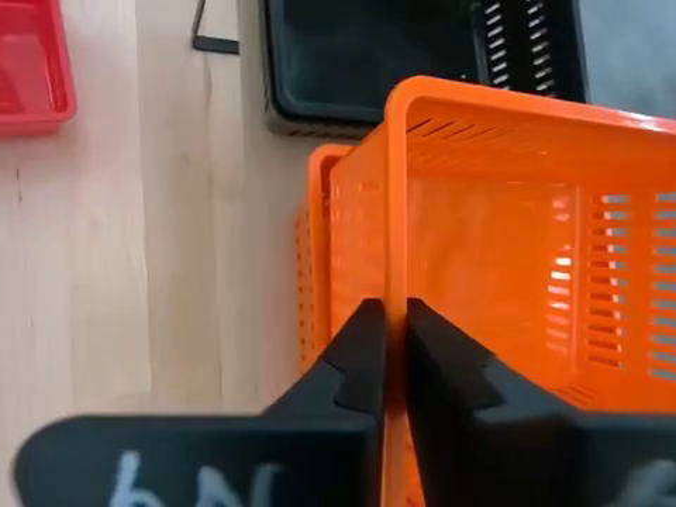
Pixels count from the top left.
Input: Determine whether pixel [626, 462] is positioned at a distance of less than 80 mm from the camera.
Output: yep
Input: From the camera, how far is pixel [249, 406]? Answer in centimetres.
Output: 33.9 cm
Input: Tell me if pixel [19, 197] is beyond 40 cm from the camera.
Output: nope
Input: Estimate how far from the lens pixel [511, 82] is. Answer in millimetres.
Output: 373 mm
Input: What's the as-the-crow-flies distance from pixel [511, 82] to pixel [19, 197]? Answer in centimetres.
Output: 37.2 cm
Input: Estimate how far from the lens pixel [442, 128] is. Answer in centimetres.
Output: 13.4 cm
